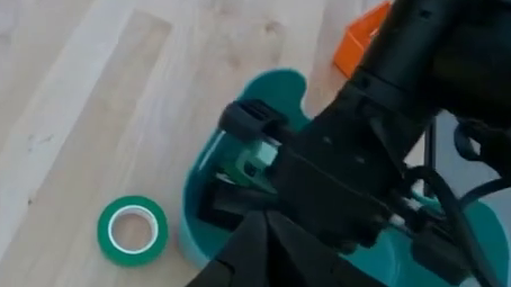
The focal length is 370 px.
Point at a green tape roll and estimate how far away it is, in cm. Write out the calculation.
Pixel: (130, 205)
Opposite edges: (97, 231), (167, 231)
Apparent size = 167 - 97 = 70 px
Physical size ≈ 5.9 cm
Distance = focal length * physical size / apparent size = 370 * 5.9 / 70 = 31.2 cm
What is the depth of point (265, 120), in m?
0.252
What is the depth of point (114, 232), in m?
0.331
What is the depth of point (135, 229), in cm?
34.1
